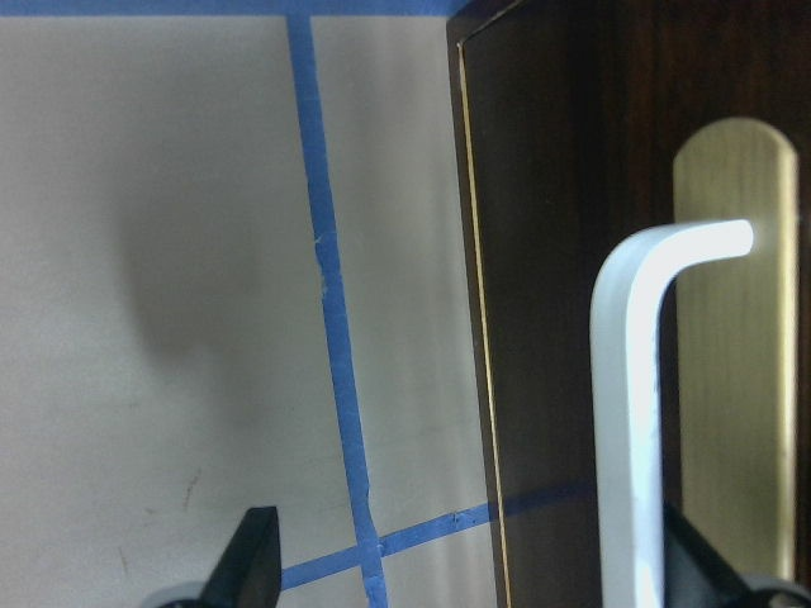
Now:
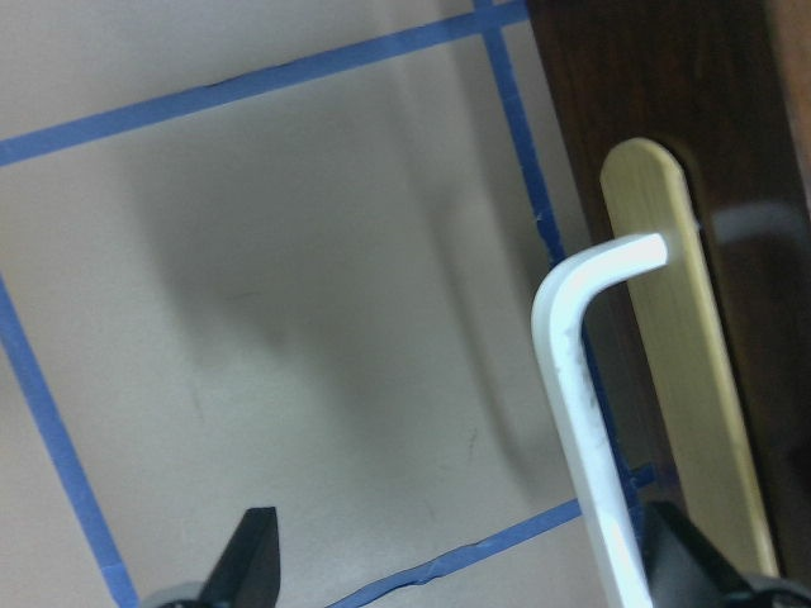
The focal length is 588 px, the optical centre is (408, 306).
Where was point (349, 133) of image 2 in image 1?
[94, 93]
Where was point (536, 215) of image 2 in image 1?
[316, 237]
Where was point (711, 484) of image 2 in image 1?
moved
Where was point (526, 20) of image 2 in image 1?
[341, 17]
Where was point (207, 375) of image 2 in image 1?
out of view
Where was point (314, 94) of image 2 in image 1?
[56, 36]
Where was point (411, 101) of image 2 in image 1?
[183, 74]
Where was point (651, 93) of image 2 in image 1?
moved
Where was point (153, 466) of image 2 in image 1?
out of view
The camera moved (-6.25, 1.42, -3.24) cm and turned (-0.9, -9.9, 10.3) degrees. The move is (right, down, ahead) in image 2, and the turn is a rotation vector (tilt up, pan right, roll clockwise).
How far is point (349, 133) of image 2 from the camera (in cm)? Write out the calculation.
Match in image 1: (94, 93)
Lens distortion: small
With the camera's turn undone = (94, 93) rotated by (0.9, 9.9, -10.3) degrees = (183, 146)
Disparity in x = 183 − 349 = -166 px
Pixels from centre = 183 − 408 = -225 px
Depth = (focal length × move right − pixels from centre × move ahead) ÷ disparity = (588 × (-6.25) − (-225) × (-3.24)) ÷ (-166) = (-3675 − 729) ÷ (-166) = -4404 ÷ (-166) = 26.5 cm
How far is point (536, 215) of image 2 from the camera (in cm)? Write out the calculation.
Match in image 1: (316, 237)
Lens distortion: small
With the camera's turn undone = (316, 237) rotated by (0.9, 9.9, -10.3) degrees = (406, 237)
Disparity in x = 406 − 536 = -130 px
Pixels from centre = 406 − 408 = -2 px
Depth = (focal length × move right − pixels from centre × move ahead) ÷ disparity = (588 × (-6.25) − (-2) × (-3.24)) ÷ (-130) = (-3675 − 6.48) ÷ (-130) = -3681.48 ÷ (-130) = 28.3 cm
